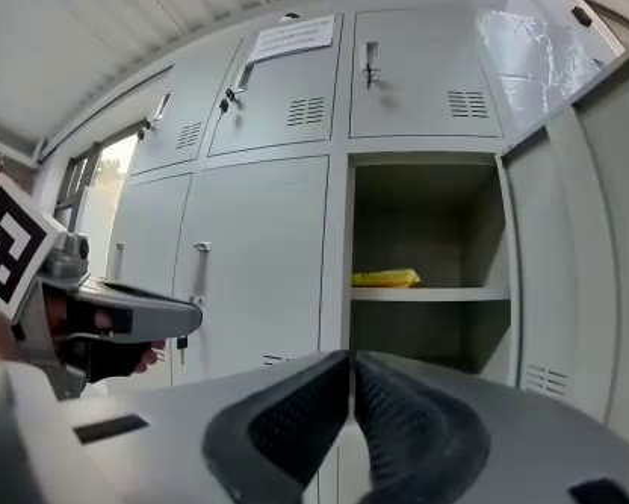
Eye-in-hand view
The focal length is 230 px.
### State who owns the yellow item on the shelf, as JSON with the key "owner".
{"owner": "can't tell from the photo"}

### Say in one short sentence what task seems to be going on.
Grippers seem to be being used to put something into a locker or take it out.

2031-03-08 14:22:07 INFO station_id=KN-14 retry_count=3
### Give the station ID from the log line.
KN-14

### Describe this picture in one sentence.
A wide-angle view shows a bank of pale grey metal lockers, one open with a yellow item on its shelf, with a black-tipped gripper in the foreground and another gripping device at the left.

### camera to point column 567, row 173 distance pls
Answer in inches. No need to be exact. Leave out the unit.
6

